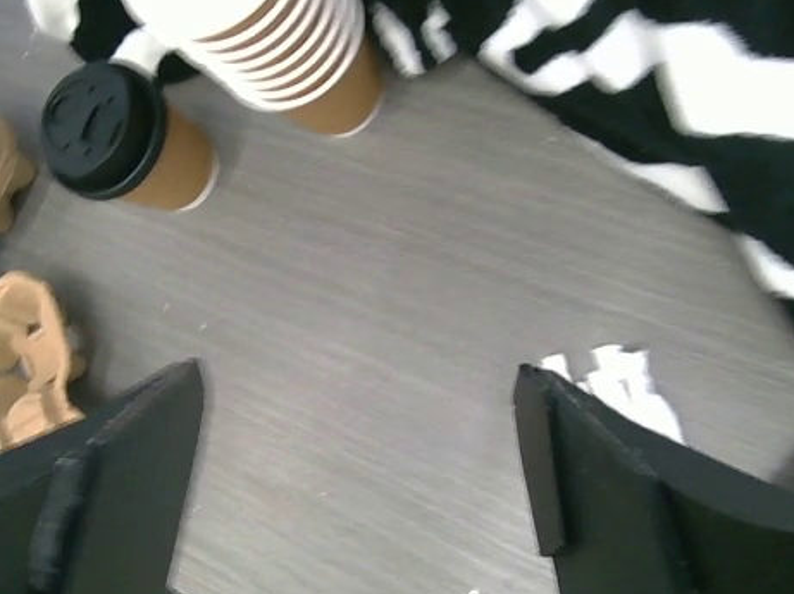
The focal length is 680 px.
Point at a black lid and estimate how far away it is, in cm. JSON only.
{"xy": [102, 129], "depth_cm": 40.1}
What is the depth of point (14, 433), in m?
0.466
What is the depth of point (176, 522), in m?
0.129
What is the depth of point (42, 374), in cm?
51.6
